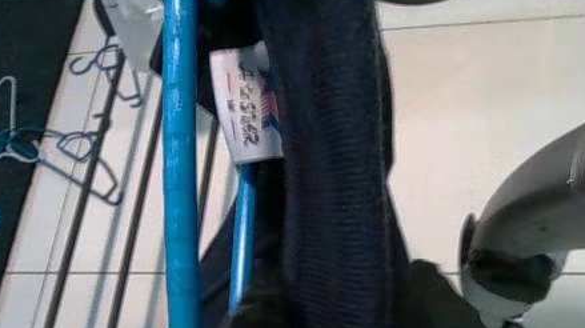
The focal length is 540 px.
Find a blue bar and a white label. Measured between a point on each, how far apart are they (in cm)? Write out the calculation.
Blue bar: at (179, 27), depth ≈ 8.9 cm
White label: at (247, 110), depth ≈ 13.1 cm
Gap across the image ≈ 0.9 cm
Depth gap = 13.1 − 8.9 = 4.2 cm
Distance = √(gap across the image² + depth gap²) = √(0.9² + 4.2²) = 4.3 cm
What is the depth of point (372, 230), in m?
0.090
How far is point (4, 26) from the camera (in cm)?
121.1
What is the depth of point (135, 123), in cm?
106.8
